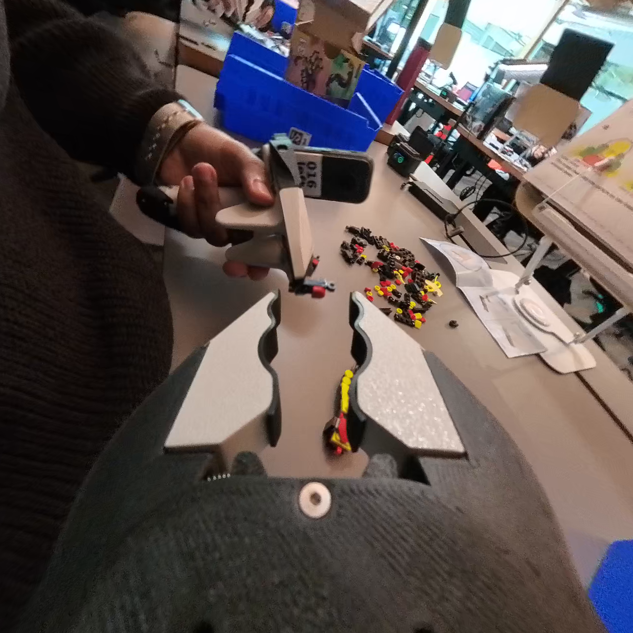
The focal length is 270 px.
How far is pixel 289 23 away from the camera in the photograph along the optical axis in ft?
3.814

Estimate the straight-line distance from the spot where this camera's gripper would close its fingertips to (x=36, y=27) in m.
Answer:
0.283

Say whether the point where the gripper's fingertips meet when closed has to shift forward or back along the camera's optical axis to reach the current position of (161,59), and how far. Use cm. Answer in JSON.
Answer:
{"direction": "forward", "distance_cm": 46.9}

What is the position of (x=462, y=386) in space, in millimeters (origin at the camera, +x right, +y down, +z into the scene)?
(43, 21, 78)

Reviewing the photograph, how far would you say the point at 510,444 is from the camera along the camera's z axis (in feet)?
0.209

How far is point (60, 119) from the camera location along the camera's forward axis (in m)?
0.210

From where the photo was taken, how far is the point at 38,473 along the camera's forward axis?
0.119 meters

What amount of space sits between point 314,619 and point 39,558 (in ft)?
0.473

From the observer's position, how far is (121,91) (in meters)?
0.208

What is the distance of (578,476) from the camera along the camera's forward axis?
0.958ft

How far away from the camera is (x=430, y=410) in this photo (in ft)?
0.234

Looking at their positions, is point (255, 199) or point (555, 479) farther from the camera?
point (555, 479)

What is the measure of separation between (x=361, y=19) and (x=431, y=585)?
764 mm

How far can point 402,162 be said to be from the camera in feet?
2.300

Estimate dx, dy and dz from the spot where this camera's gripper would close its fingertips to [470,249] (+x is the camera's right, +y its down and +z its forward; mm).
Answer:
(341, -134, 436)

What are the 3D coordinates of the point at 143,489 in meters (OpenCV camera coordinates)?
(-0.036, 0.036, 0.055)

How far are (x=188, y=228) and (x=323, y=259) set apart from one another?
177 mm

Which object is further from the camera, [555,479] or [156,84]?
[555,479]

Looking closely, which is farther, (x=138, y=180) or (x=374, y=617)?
(x=138, y=180)

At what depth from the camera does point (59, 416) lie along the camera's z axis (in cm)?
13.0

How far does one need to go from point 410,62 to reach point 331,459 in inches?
44.25

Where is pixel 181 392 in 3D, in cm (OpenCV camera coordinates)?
(-3.9, 2.2, 7.6)

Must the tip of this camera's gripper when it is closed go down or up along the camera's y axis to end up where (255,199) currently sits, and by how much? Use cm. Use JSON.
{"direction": "up", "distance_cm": 6.3}

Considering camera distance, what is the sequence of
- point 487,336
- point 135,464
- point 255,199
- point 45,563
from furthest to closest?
point 487,336 > point 255,199 > point 45,563 > point 135,464

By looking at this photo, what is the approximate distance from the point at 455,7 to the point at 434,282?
291.5cm

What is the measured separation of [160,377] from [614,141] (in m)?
0.618

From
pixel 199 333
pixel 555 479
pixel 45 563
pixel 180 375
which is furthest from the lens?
pixel 555 479
